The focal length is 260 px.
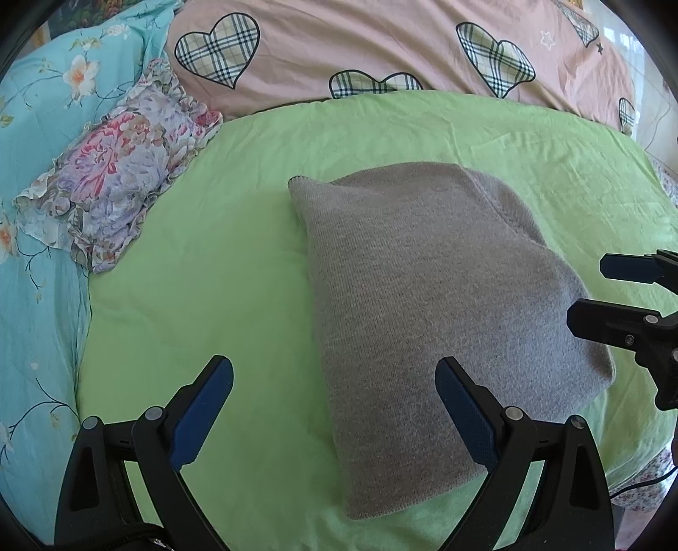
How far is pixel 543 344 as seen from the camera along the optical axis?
13.2 centimetres

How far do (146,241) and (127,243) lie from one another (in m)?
0.051

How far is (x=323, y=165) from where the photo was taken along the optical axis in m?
0.348

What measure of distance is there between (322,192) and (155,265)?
0.246 m

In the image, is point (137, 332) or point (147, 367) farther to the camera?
point (137, 332)

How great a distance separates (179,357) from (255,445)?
113 mm

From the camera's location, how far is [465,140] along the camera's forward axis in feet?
1.153

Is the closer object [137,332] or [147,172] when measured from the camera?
[137,332]

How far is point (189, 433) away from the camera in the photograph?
0.064 meters

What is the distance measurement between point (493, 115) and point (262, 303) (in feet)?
1.825

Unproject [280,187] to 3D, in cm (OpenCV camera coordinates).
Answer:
(-7.3, -13.4, 33.4)

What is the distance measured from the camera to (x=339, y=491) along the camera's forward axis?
135 millimetres

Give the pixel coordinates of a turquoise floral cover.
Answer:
[38, 211]

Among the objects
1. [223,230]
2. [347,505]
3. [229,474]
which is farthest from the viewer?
[223,230]

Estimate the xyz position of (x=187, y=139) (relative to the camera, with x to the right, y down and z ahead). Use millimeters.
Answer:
(-317, -315, 434)

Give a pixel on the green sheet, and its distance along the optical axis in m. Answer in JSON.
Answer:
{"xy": [211, 276], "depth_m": 0.268}

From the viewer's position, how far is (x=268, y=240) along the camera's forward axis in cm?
28.1

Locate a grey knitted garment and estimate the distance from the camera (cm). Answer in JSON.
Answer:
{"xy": [428, 296], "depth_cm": 15.0}

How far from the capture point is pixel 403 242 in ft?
0.589

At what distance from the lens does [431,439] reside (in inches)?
4.64
